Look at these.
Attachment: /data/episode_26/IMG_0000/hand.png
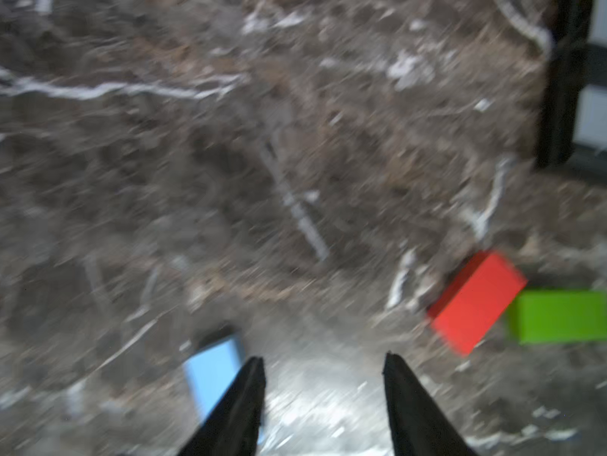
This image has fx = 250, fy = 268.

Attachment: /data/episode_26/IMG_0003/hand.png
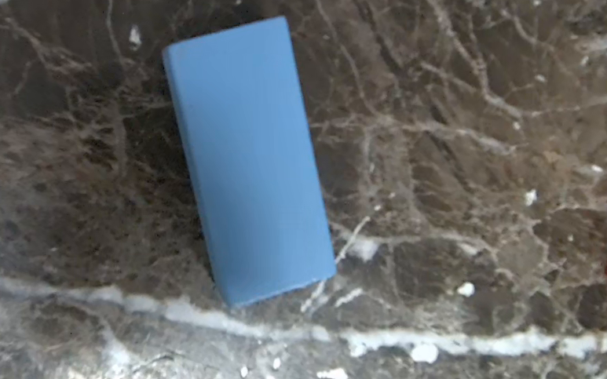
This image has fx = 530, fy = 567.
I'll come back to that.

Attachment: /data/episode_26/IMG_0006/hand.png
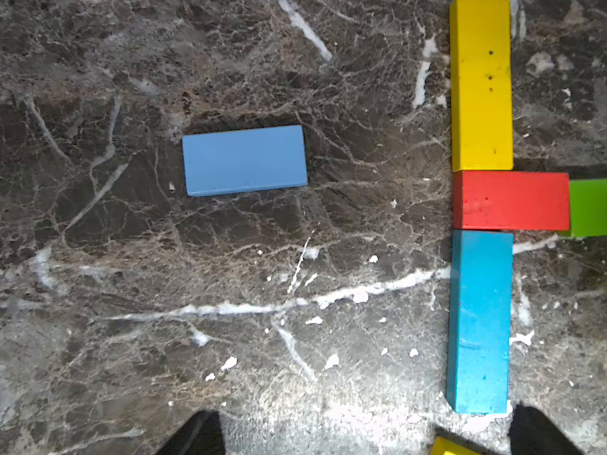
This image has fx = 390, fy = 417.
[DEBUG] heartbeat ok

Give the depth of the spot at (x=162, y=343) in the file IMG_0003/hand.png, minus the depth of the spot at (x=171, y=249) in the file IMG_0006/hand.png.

-3.3 inches.

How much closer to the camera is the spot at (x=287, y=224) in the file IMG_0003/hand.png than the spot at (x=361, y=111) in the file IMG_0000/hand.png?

2.0 inches.

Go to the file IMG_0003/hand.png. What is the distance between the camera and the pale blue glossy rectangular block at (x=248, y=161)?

4.9 inches.

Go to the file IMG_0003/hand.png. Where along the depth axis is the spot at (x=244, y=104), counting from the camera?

4.8 inches.

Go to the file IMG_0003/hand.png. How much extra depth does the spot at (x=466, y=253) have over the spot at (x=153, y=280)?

1.2 inches.

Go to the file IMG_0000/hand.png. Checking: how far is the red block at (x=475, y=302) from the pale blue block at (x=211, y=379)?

6.6 inches.

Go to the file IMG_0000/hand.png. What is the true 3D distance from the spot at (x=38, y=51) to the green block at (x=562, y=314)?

15.5 inches.

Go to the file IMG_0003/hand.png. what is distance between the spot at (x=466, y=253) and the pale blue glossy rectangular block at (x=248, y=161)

2.9 inches.

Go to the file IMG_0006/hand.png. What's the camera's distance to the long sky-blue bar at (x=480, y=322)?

7.7 inches.

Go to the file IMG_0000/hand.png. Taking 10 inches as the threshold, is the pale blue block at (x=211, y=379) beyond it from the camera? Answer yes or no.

No.

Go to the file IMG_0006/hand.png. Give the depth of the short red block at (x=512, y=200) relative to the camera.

7.6 inches.

